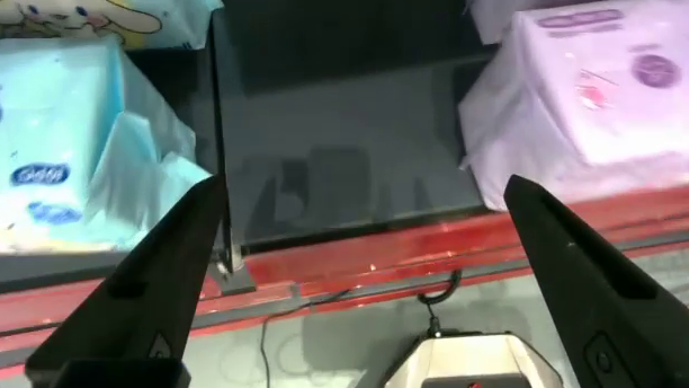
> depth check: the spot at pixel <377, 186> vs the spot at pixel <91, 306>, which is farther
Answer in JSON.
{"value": "spot at pixel <377, 186>"}
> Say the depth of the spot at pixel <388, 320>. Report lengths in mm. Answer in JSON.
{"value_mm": 1059}
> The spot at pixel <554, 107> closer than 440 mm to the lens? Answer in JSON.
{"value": true}
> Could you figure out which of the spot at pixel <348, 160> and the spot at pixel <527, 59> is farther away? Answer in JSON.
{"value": "spot at pixel <348, 160>"}
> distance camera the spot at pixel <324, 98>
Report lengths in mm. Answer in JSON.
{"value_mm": 297}
